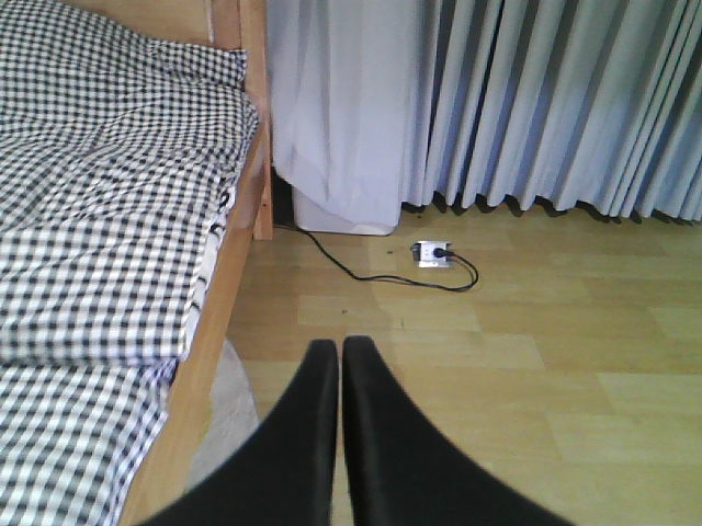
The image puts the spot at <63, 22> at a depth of 4 feet.
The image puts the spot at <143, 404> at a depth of 2 feet.
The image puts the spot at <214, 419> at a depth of 4 feet.
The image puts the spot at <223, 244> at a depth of 3 feet.
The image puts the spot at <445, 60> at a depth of 5 feet.
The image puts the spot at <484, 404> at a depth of 4 feet.
